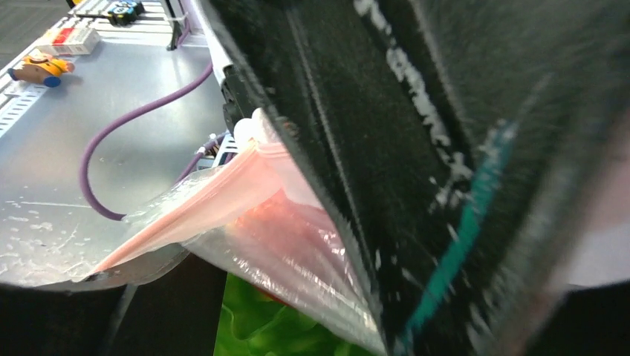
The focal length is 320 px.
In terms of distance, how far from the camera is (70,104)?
1.667ft

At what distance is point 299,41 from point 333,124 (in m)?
0.015

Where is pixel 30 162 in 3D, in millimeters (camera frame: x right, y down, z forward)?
(-392, -24, 440)

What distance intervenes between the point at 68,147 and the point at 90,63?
0.685 feet

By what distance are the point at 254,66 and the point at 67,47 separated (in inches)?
28.27

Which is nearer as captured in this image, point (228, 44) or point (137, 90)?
point (228, 44)

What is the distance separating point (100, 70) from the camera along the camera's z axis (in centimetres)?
55.9

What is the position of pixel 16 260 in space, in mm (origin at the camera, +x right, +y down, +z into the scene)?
(-330, 91, 355)

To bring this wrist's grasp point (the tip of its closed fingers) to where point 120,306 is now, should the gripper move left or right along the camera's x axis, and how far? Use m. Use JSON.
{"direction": "left", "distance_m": 0.025}

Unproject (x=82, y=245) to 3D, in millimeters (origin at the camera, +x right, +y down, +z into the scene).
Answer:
(-263, 75, 362)

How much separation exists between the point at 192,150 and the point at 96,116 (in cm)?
18.4

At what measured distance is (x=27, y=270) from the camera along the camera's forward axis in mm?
348

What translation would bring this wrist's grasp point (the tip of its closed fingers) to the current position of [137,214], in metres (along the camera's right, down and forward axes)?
(-0.207, 0.025, 0.227)

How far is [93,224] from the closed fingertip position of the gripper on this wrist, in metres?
0.347

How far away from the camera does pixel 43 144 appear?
0.459m

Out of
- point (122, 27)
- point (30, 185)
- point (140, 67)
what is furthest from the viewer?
point (122, 27)

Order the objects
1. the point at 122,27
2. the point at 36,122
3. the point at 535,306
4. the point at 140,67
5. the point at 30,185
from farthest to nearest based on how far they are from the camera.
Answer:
the point at 122,27 > the point at 140,67 > the point at 36,122 > the point at 30,185 > the point at 535,306

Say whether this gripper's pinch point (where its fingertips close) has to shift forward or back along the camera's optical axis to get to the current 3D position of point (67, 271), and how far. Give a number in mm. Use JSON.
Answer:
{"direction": "forward", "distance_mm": 195}

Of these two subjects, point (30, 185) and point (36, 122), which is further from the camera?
point (36, 122)

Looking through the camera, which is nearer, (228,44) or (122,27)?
(228,44)

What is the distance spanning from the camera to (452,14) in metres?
0.036

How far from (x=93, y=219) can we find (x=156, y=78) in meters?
0.268

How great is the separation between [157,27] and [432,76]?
0.745 meters

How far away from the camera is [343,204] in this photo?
5.3cm

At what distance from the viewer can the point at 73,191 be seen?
0.407m

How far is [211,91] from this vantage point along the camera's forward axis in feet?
1.684

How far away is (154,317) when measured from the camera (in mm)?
49
